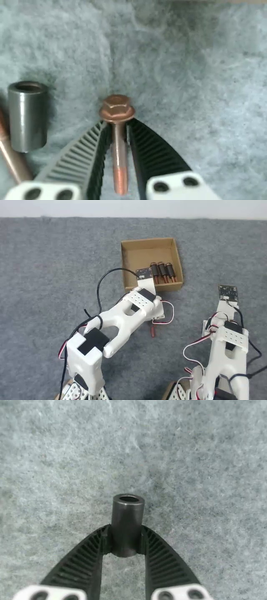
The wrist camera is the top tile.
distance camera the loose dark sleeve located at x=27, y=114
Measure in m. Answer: Somewhere near 0.106 meters.
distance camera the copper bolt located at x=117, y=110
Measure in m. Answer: Somewhere near 0.109 meters.
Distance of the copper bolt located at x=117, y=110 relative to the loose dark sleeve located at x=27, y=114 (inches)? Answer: My estimate is 2.0 inches.
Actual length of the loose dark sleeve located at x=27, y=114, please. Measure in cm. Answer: Approximately 4.3 centimeters.
